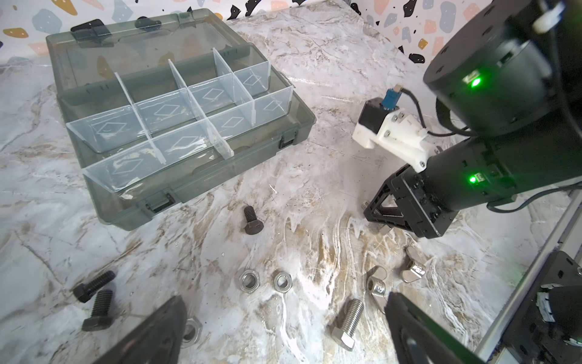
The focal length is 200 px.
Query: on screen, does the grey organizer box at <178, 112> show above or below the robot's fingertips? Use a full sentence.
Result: The grey organizer box at <178, 112> appears above the robot's fingertips in the shot.
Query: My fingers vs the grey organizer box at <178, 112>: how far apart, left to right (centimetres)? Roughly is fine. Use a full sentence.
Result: The left/right gap between the gripper fingers and the grey organizer box at <178, 112> measures 17 cm left.
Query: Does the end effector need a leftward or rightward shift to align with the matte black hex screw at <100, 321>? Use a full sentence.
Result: With respect to the fingers, the matte black hex screw at <100, 321> is located on the left.
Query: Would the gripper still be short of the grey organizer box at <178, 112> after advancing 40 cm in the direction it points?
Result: no
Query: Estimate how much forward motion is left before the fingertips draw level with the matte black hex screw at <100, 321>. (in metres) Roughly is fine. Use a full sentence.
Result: Only counting the approach direction, the matte black hex screw at <100, 321> is forward of the fingertip plane by 0.06 m.
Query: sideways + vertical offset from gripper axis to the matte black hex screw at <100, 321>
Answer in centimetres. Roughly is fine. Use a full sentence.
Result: It's 18 cm left and 11 cm down in the gripper's frame.
